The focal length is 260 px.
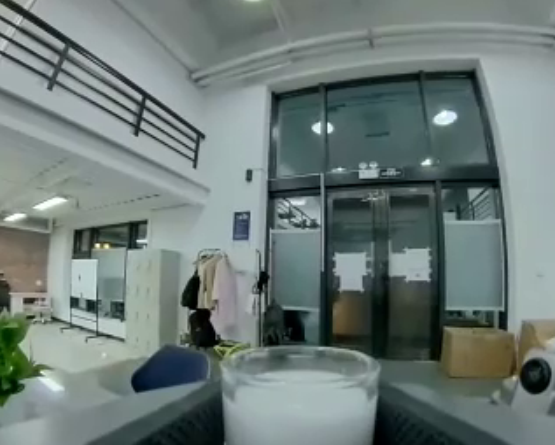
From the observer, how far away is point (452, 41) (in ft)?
10.919

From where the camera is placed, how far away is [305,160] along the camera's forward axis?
14.019 feet

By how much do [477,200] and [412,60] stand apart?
7.778ft

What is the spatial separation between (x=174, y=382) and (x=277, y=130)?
431.0cm

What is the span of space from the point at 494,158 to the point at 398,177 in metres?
1.491

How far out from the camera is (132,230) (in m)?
5.479

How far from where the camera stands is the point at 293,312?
378.3cm

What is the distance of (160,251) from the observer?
4.071 meters

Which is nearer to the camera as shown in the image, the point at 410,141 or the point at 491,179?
the point at 491,179

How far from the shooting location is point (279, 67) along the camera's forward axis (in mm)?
4245

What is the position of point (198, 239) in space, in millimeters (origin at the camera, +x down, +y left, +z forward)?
(259, 1303, 4302)

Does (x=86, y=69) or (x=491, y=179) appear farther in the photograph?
(x=491, y=179)

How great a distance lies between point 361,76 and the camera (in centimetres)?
412.8

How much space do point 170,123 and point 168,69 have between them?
1028mm

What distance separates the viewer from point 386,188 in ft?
12.012

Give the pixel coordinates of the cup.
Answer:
[300, 437]

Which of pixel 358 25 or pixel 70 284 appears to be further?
pixel 70 284

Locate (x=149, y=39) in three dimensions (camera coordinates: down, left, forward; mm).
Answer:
(-2938, 2031, 3664)
